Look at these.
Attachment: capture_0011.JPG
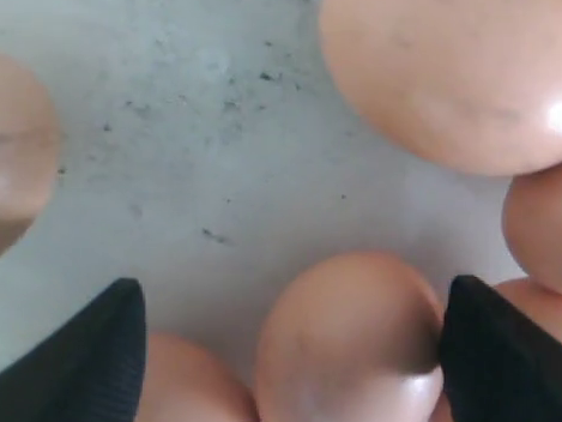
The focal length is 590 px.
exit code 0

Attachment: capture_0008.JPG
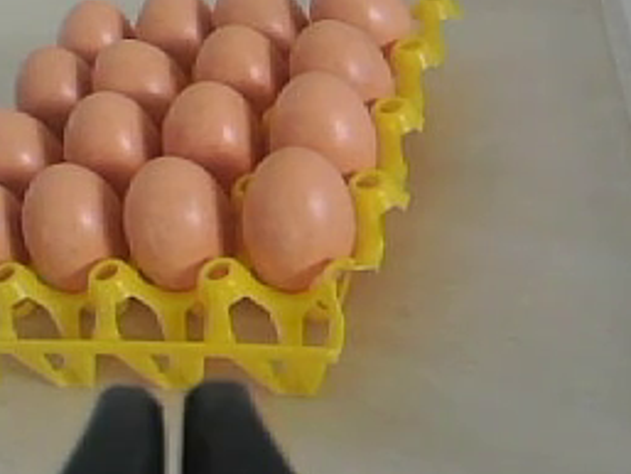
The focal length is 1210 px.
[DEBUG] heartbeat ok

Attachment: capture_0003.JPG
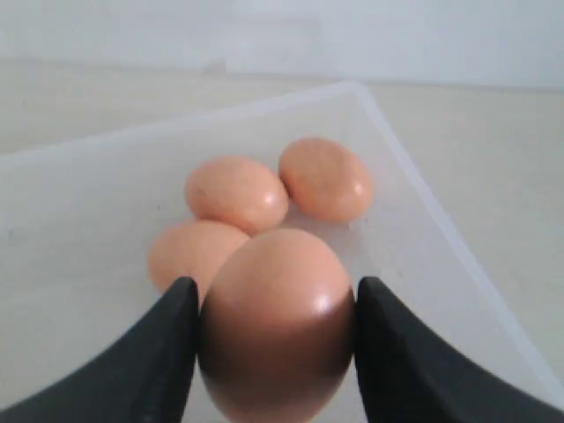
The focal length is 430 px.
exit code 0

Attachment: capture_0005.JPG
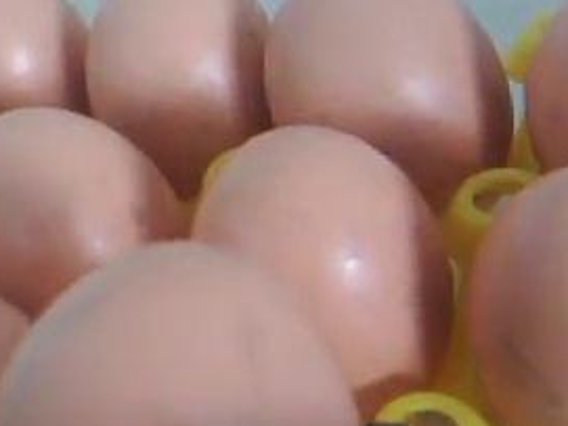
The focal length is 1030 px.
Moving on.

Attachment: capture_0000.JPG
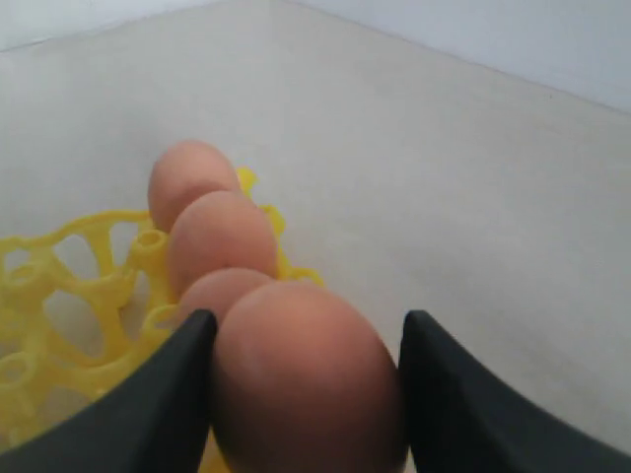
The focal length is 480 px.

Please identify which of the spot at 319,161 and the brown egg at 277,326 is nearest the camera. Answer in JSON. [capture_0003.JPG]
{"value": "brown egg at 277,326"}

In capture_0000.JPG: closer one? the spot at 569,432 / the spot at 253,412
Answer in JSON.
{"value": "spot at 569,432"}

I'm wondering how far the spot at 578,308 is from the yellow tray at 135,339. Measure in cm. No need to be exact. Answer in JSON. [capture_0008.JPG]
{"value_cm": 17}

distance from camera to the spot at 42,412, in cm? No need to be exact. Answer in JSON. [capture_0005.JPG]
{"value_cm": 10}

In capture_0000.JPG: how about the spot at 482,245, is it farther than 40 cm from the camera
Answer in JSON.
{"value": false}

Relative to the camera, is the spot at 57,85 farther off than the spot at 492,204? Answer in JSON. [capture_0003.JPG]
{"value": true}

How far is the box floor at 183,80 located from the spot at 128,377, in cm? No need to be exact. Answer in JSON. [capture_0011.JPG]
{"value_cm": 8}

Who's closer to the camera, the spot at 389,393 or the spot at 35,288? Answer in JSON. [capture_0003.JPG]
{"value": "spot at 389,393"}

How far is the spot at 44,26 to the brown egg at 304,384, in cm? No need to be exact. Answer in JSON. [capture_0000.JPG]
{"value_cm": 67}

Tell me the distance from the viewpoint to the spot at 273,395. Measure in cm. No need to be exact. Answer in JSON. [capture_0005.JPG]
{"value_cm": 10}

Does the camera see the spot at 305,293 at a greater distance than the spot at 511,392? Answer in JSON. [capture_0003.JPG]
{"value": true}

